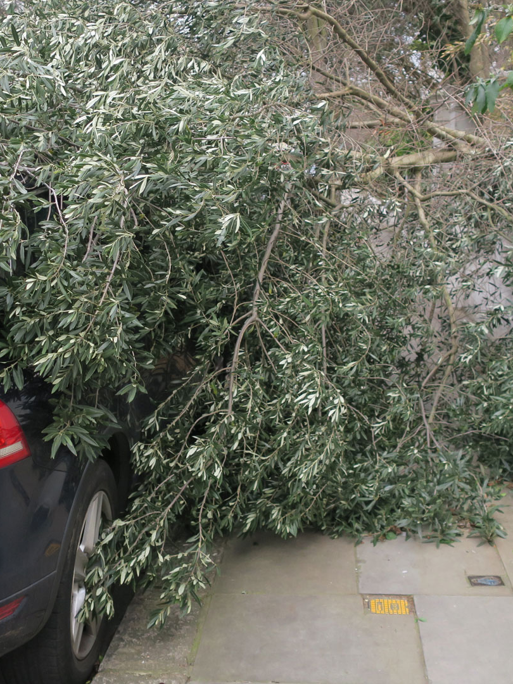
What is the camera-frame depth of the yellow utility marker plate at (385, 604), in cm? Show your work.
Edges: (363, 603), (414, 605)
True size across the view ≈ 21.7 cm
Size in the image = √((414 − 363)² + (605 − 603)²) = 51 px
Focal length ≈ 890 px
Depth = focal length × true size / size in the image = 890 × 21.7 / 51 = 378.7 cm
